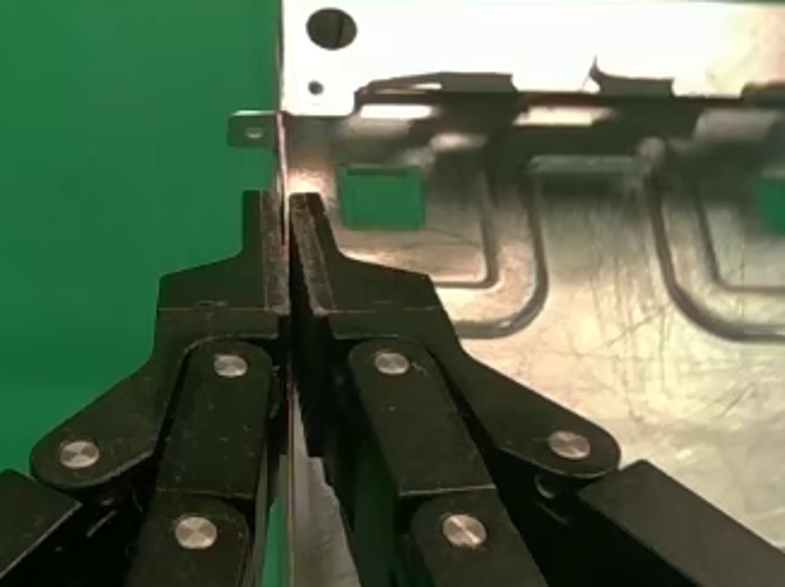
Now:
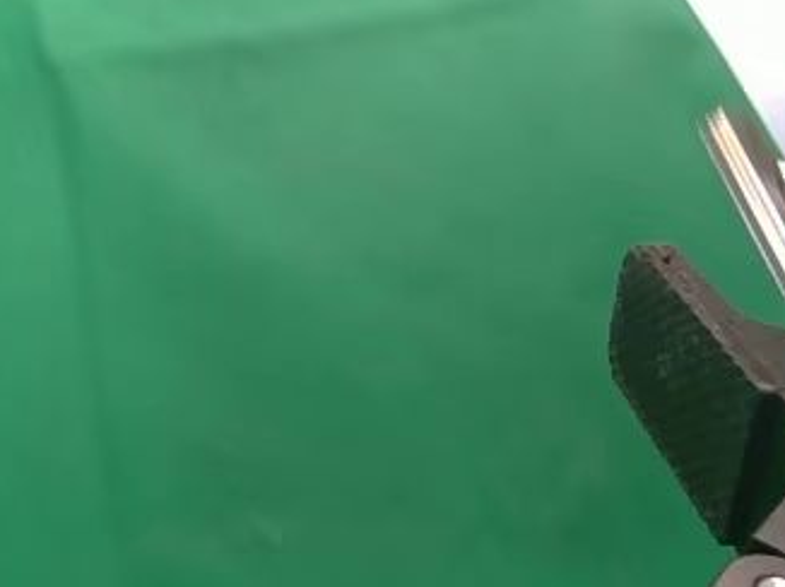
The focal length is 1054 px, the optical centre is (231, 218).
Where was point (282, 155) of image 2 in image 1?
out of view
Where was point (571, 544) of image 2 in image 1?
hidden
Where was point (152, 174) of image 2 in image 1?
out of view
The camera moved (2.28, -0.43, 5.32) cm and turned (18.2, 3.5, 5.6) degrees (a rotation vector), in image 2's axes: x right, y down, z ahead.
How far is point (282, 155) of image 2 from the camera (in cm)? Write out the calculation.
In image 1: out of view, so can't triangulate
Depth by eye ~ 35.2 cm
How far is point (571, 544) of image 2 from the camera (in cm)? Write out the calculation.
In image 1: hidden, so can't triangulate
Depth by eye ~ 27.4 cm
